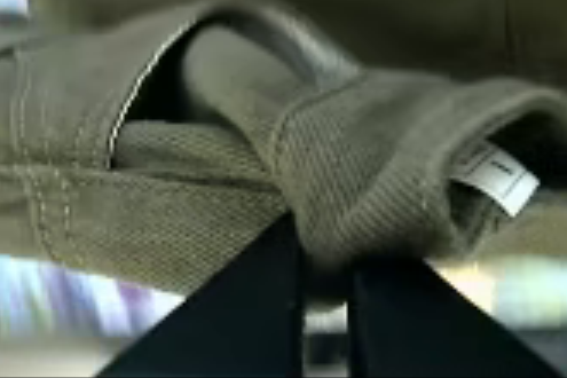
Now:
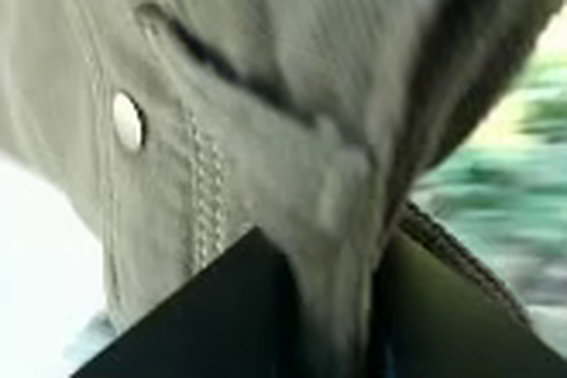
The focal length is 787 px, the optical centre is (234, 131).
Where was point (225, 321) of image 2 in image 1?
on the gripper
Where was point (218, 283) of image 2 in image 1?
on the gripper
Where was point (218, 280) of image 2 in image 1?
on the gripper
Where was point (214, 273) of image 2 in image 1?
on the gripper
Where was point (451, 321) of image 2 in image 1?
on the gripper
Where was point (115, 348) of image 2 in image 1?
on the gripper
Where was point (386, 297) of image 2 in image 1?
on the gripper
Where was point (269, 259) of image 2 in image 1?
on the gripper
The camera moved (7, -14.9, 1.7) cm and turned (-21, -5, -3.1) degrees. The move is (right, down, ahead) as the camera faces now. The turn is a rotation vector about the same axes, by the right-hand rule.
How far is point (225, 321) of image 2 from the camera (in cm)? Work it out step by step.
Match in image 1: it moves with the camera, so can't triangulate
Depth ≈ 11.3 cm
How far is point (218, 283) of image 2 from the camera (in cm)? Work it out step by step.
Match in image 1: it moves with the camera, so can't triangulate
Depth ≈ 12.5 cm
